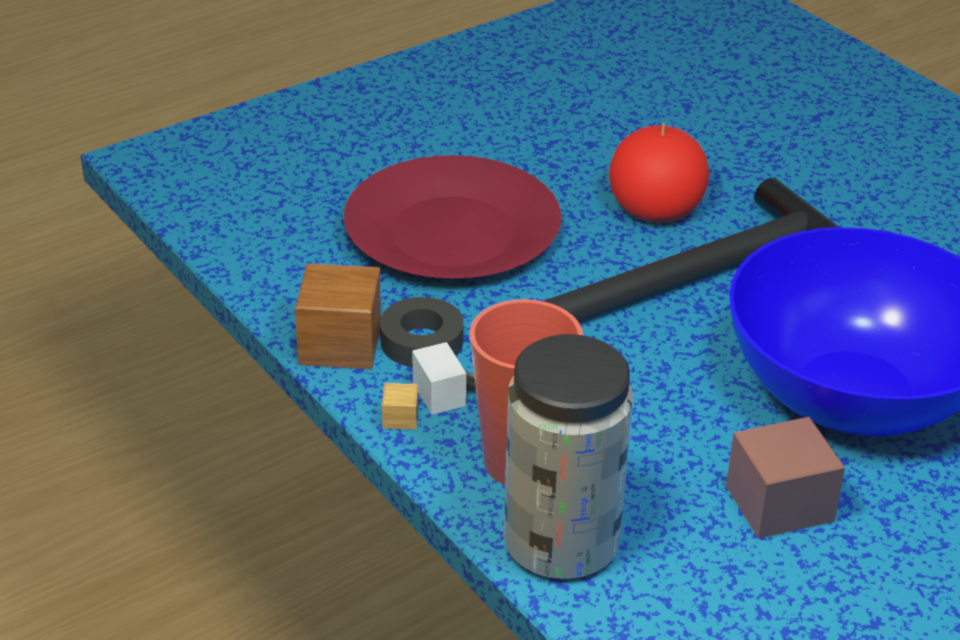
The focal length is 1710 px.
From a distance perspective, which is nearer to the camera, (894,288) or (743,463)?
(743,463)

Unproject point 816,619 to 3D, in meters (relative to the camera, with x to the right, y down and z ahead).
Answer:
(0.211, 0.188, 1.072)

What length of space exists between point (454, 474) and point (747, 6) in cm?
75.1

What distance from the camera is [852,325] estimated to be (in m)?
1.288

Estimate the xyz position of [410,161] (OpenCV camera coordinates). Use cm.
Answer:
(-5.9, -13.4, 144.6)

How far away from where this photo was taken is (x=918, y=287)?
1.276 meters

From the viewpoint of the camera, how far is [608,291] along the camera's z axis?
1.301 meters

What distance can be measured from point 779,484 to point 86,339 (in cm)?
137.0

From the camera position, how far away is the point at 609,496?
1058 millimetres

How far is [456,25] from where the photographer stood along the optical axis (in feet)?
9.744

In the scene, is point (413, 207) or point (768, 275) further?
point (413, 207)

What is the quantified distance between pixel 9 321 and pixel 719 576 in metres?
1.439

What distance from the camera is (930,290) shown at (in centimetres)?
127.0

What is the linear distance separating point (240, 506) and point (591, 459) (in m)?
1.062

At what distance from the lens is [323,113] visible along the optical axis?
1546mm

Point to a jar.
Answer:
(566,455)

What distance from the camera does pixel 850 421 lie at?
1.152m

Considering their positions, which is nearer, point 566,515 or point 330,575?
point 566,515
